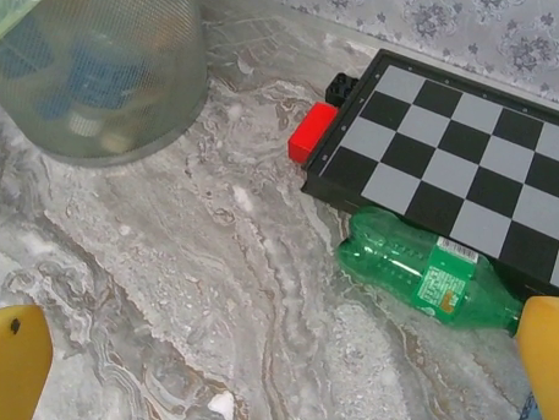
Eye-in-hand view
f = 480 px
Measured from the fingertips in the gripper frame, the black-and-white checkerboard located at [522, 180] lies 21.3 cm right, 13.5 cm down and 29.3 cm forward.
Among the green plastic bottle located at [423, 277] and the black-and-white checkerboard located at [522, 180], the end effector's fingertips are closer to the green plastic bottle.
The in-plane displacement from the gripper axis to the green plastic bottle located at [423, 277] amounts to 10.7 cm right and 16.8 cm down.
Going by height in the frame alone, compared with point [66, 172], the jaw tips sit lower.
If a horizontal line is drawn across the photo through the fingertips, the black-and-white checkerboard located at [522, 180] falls above it.
